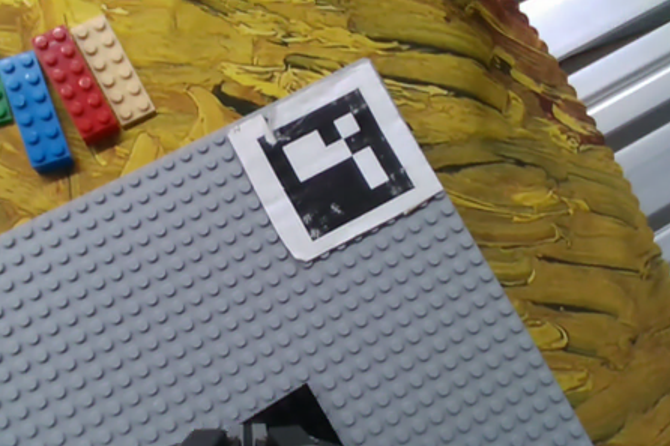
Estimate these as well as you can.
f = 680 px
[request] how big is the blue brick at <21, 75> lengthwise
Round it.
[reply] 2 inches
